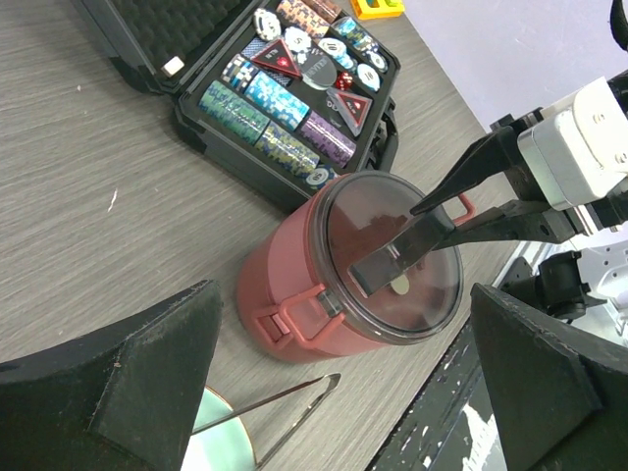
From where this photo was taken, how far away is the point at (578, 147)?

0.175 m

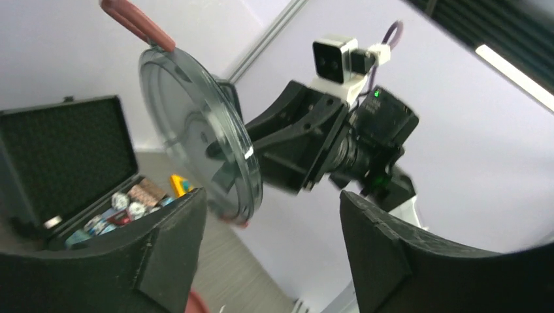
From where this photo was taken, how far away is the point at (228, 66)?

1.018 m

